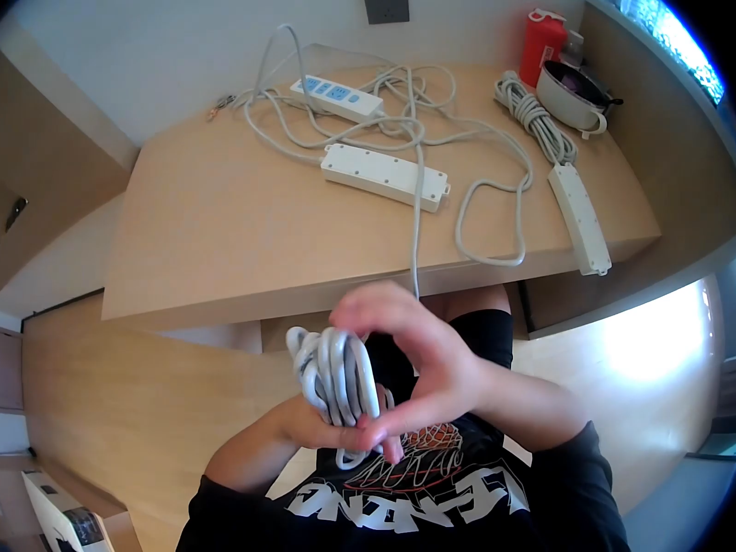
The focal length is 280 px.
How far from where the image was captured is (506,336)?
562 mm

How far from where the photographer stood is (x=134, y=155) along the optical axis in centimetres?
47.8

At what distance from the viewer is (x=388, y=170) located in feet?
1.20

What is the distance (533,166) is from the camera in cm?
38.5

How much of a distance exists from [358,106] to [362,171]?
0.14 m

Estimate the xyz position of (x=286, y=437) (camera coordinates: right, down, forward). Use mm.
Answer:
(-79, 160, 240)

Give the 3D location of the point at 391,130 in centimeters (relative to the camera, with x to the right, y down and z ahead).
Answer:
(4.3, -24.0, 42.5)

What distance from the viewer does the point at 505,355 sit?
0.55 m

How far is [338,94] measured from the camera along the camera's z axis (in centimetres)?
41.0

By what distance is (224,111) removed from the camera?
485 millimetres

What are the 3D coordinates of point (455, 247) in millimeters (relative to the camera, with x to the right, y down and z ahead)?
(115, -37, 357)

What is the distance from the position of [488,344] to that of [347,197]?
0.42 metres

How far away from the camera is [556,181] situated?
1.176ft

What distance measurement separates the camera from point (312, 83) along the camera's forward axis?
41.6 centimetres

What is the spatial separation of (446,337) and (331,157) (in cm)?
30.4
